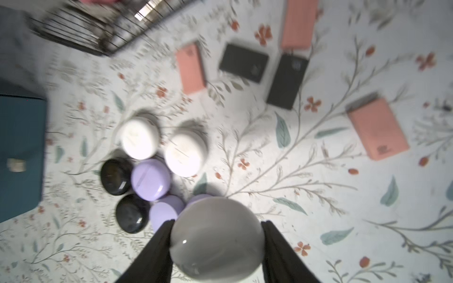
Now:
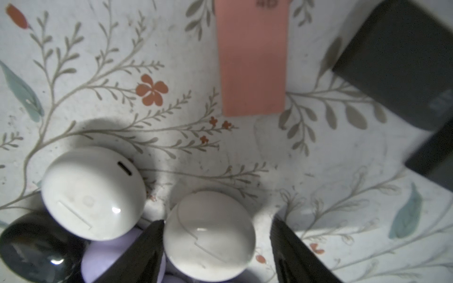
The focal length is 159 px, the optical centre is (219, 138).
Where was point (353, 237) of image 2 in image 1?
[260, 150]
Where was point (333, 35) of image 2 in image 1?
[219, 59]
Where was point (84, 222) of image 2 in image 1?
[134, 146]
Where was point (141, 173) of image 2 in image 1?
[158, 129]
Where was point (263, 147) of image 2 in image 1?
[205, 107]
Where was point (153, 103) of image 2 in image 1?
[162, 96]
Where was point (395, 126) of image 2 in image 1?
[253, 86]
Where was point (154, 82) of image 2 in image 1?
[162, 88]
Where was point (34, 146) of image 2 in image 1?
[118, 124]
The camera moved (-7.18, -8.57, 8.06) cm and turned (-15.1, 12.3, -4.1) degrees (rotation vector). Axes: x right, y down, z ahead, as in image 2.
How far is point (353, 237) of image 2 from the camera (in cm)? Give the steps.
In image 1: (260, 150)
Lens distortion: small, but non-square pixels can throw off triangulation
Depth by eye ≈ 9.3 cm
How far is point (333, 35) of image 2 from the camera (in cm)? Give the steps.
In image 1: (219, 59)
Lens distortion: small, but non-square pixels can throw off triangulation
Depth by eye ≈ 6.1 cm
